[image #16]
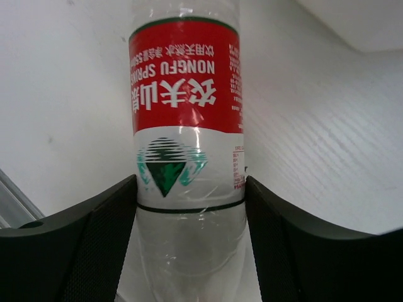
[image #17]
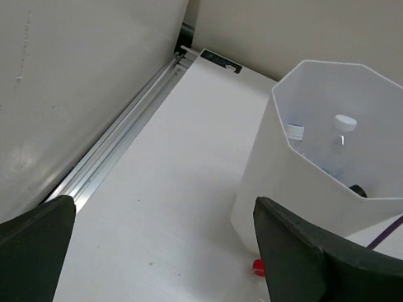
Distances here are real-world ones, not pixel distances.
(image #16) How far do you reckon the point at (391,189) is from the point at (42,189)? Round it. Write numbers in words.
twenty-five centimetres
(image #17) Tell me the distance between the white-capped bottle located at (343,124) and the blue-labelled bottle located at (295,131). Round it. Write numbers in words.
seven centimetres
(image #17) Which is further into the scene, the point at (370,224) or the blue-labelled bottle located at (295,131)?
the blue-labelled bottle located at (295,131)
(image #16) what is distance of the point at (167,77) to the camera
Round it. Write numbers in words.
eleven centimetres
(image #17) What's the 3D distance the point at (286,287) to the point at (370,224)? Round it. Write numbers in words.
thirty-three centimetres
